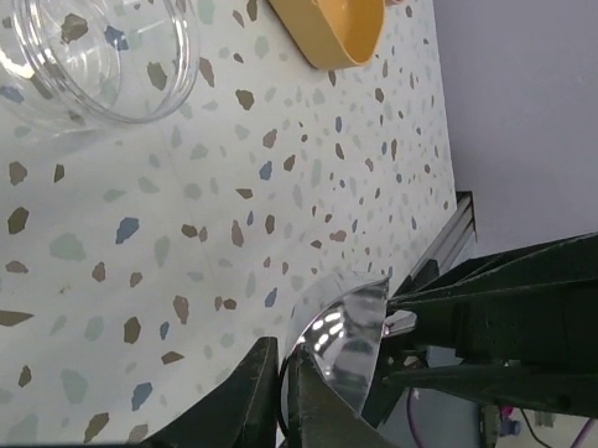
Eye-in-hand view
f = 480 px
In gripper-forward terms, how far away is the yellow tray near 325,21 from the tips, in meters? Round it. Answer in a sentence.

The fingertips would draw even with the yellow tray near 325,21 after a forward move of 0.30 m.

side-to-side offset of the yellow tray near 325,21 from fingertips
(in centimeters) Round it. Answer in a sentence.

Lining my fingers up with the yellow tray near 325,21 takes a sideways move of 2 cm to the right.

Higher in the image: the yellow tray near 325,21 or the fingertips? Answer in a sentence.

The yellow tray near 325,21 is higher in the image.

